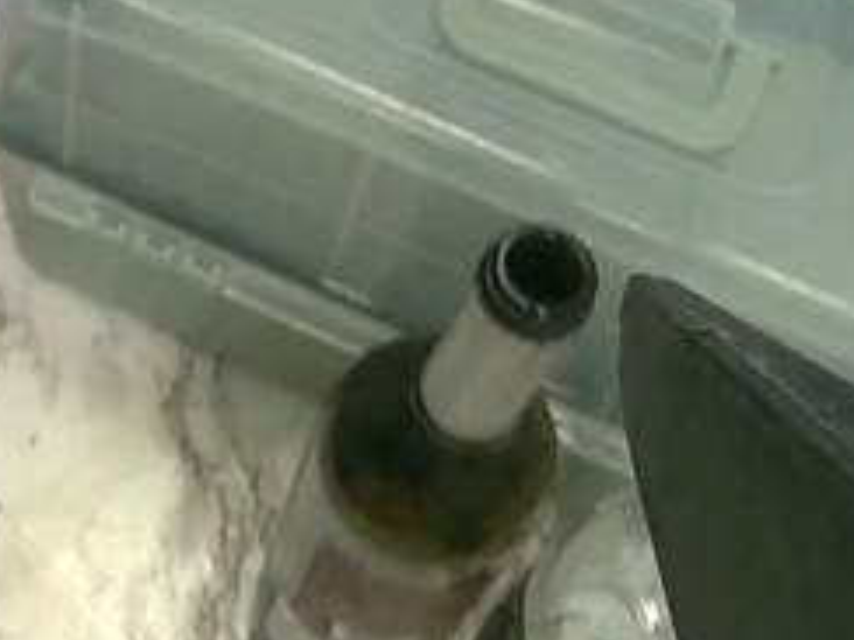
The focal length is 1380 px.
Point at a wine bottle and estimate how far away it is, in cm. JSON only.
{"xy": [425, 473], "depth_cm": 38.4}
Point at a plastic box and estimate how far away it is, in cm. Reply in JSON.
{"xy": [348, 8], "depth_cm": 46.9}
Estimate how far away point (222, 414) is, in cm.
60.6
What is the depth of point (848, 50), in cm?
48.8
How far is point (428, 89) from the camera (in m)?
0.454
